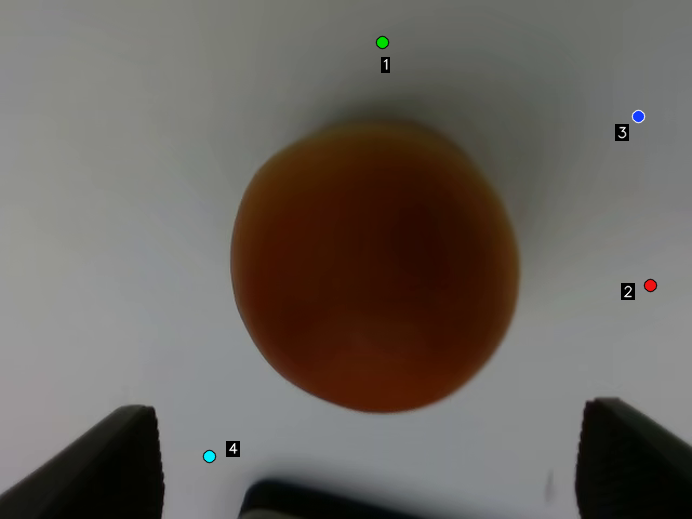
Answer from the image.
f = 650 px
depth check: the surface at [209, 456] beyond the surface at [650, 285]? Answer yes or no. Yes.
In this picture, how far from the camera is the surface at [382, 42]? 15.5 centimetres.
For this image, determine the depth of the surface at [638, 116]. 15.4 centimetres.
